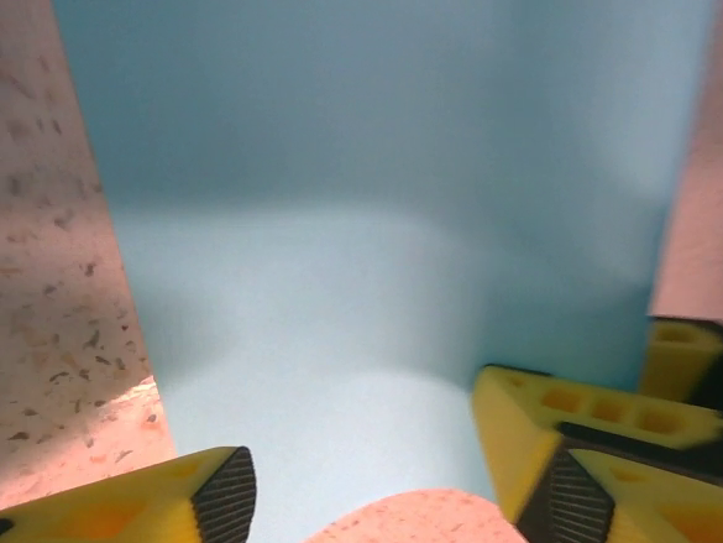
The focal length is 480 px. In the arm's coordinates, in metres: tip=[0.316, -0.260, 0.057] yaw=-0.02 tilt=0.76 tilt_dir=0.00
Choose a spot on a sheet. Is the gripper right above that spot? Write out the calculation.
Sheet: pixel (372, 246)
Going straight down, the gripper lands at: (278, 369)
Error right in the picture ≈ 0.030 m
Error up in the picture ≈ 0.027 m
Picture right, in the arm's axes = (cos(yaw), sin(yaw)) = (cos(-0.02), sin(-0.02)) = (1.000, -0.020)
Picture up, in the arm's axes = (-sin(yaw), cos(yaw)) = (0.020, 1.000)
Move = error right × picture right + error up × picture up = 0.030 × (1.000, -0.020) + 0.027 × (0.020, 1.000) = (0.031, 0.026) m
Goal = tip + move = (0.316, -0.260) + (0.031, 0.026) = (0.347, -0.234) m
Distance to move = √(0.031² + 0.026²) = 0.040 m
Lined up (within 0.02 m)? 0.040 ≥ 0.02, so no
